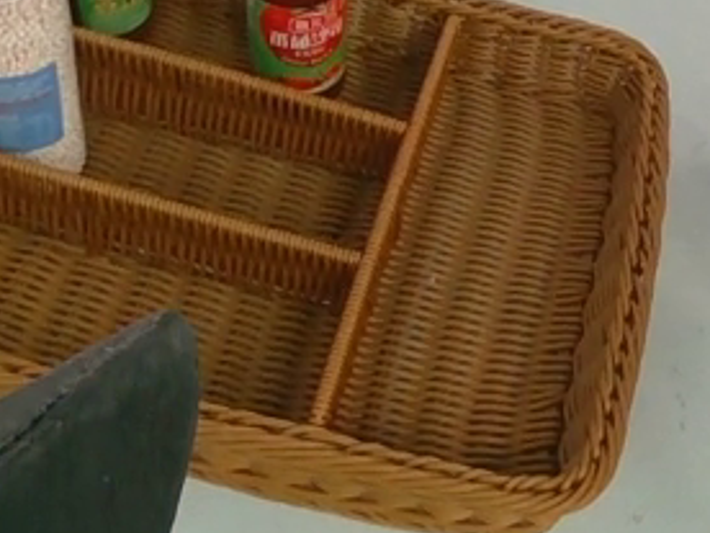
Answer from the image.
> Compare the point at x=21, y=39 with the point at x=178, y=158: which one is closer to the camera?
The point at x=21, y=39
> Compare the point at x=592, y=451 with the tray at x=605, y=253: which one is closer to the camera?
The point at x=592, y=451
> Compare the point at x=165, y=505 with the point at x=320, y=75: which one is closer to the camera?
The point at x=165, y=505
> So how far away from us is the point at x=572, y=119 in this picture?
63.7 centimetres
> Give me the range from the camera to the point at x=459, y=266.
57.7 centimetres
